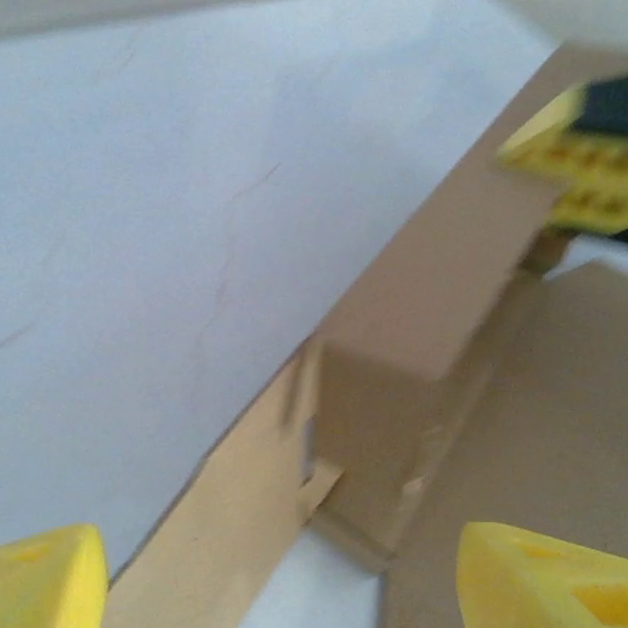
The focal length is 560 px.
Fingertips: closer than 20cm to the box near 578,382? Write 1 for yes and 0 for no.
0

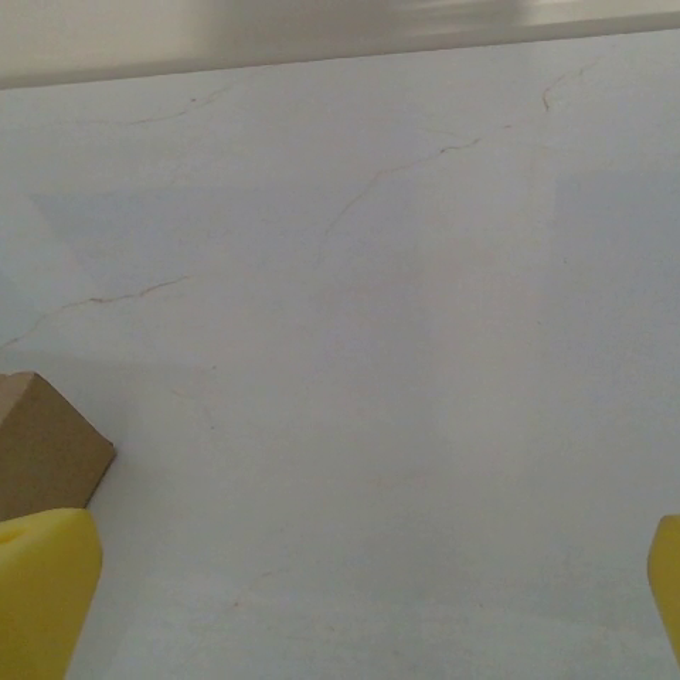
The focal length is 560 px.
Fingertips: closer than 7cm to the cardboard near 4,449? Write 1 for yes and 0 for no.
0

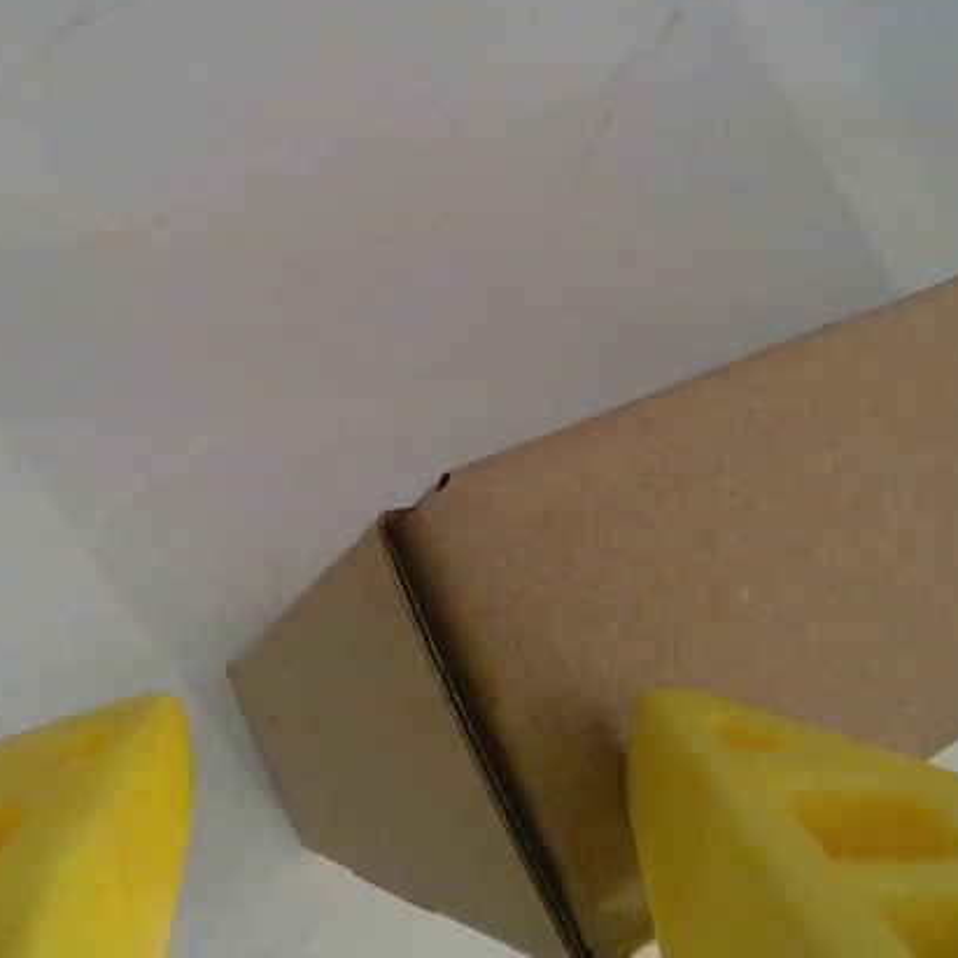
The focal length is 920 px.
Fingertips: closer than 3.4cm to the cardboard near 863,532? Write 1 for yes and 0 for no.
0

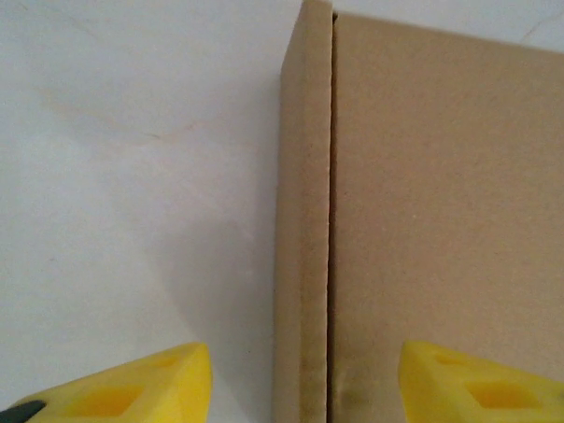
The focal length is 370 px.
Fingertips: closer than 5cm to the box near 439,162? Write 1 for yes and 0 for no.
0

